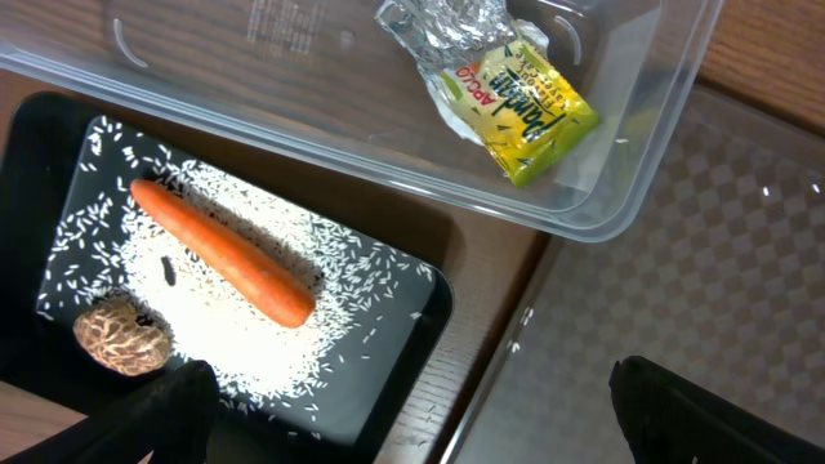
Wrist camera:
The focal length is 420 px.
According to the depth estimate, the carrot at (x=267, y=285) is 26 cm from the camera.
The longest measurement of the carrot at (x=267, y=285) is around 14 cm.
